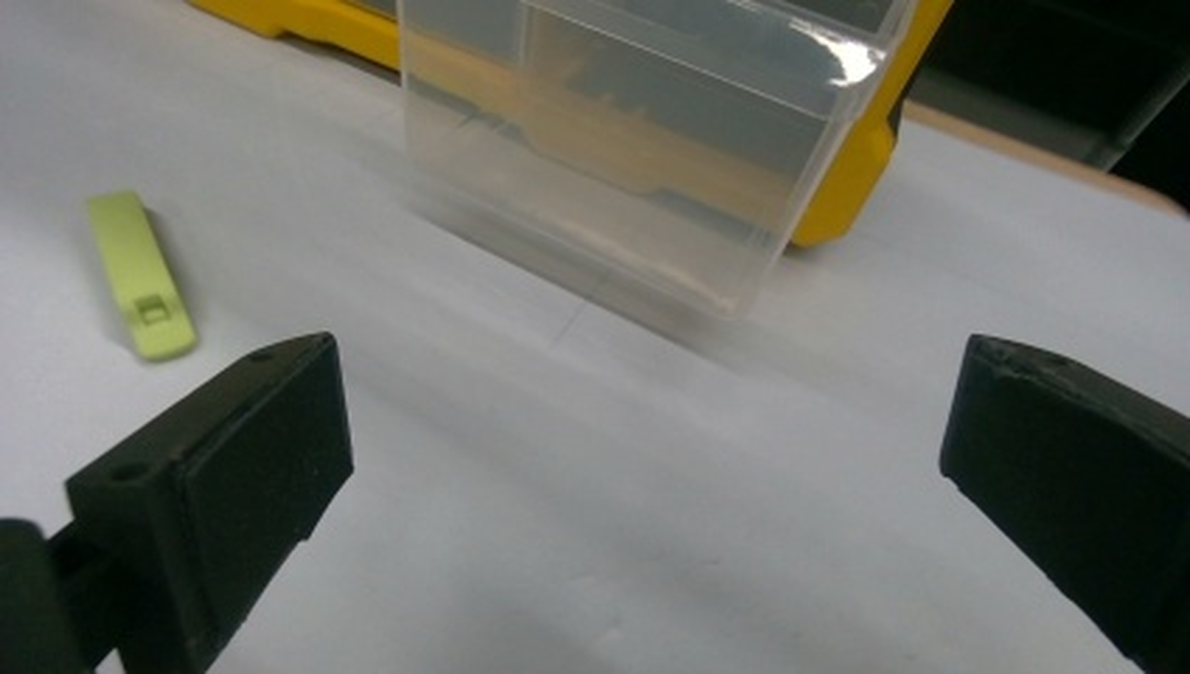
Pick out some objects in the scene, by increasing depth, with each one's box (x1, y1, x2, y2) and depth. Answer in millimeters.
- clear plastic container: [401, 0, 912, 315], 139 mm
- green plastic clip: [87, 191, 196, 359], 156 mm
- yellow plastic case: [191, 0, 951, 247], 256 mm

